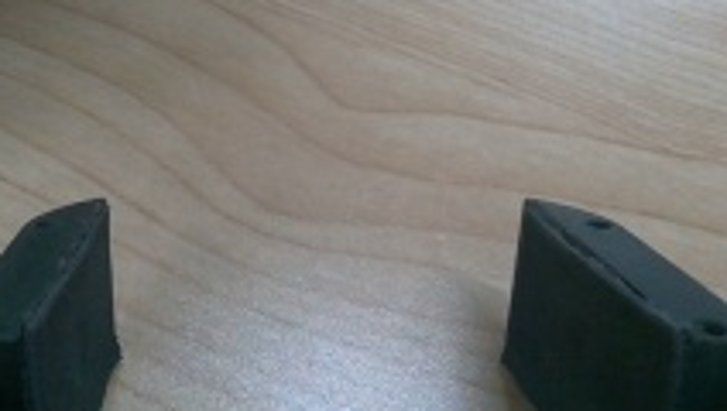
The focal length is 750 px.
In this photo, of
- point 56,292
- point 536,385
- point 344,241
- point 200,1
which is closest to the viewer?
point 56,292

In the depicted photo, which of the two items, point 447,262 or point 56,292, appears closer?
point 56,292

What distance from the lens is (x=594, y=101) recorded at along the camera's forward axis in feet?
0.459

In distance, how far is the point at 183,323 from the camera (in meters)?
0.108

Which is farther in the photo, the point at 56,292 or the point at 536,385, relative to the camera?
the point at 536,385

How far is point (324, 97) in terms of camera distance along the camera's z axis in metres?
0.133

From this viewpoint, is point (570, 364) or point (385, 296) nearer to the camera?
point (570, 364)

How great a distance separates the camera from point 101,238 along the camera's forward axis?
0.278ft

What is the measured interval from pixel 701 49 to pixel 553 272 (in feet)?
0.274

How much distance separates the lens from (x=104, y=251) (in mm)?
86

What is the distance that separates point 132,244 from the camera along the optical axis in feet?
0.372

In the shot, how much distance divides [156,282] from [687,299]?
0.235ft

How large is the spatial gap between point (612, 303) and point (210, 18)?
0.094 m

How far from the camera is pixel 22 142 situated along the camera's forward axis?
12.0 centimetres

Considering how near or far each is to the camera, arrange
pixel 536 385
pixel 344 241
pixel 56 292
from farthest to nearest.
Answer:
pixel 344 241, pixel 536 385, pixel 56 292

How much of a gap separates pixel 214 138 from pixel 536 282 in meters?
0.061

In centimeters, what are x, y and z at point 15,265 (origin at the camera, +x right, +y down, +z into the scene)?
(-3.6, 0.6, 7.3)

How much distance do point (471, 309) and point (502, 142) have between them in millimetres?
32

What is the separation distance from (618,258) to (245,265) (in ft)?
0.182

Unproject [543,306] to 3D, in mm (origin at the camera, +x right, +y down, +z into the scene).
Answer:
(20, 11, 88)

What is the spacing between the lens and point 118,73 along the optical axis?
130 mm

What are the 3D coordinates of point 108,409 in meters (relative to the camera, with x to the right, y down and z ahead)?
(-0.036, 0.029, 0.100)

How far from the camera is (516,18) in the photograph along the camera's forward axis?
148 mm
